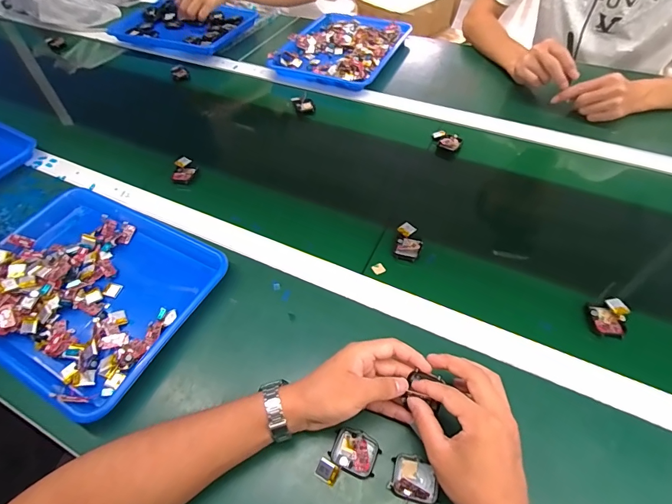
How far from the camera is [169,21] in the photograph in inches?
37.58

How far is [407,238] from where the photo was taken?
1.801ft

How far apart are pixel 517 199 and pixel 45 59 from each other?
1496 mm

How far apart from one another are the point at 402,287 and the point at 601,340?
0.243 metres

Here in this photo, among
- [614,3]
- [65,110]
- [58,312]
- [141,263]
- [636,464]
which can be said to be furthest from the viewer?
[65,110]

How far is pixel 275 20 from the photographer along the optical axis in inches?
40.15

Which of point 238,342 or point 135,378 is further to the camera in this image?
point 238,342

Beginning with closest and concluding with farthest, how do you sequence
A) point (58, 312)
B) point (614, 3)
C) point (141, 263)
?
point (58, 312) < point (141, 263) < point (614, 3)

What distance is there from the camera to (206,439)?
13.64 inches

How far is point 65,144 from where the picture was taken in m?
1.344

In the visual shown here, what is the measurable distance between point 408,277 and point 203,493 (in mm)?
342

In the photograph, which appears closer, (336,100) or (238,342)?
(238,342)

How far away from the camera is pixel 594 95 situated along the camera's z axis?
673 millimetres

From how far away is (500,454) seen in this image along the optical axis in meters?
0.307

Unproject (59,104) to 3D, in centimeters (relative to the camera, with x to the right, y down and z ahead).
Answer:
(-90.8, -48.2, 122.1)

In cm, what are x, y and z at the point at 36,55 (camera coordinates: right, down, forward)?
(-92.7, -60.7, 115.1)

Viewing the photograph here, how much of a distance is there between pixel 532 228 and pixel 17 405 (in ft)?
3.694

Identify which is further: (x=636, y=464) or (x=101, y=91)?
(x=101, y=91)

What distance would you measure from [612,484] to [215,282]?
1.548 feet

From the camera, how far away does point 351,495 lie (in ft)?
1.215

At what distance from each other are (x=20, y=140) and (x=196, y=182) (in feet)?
1.193

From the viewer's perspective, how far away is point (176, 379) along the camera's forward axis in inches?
17.40

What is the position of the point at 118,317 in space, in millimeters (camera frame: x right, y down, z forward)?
(-275, 83, 473)
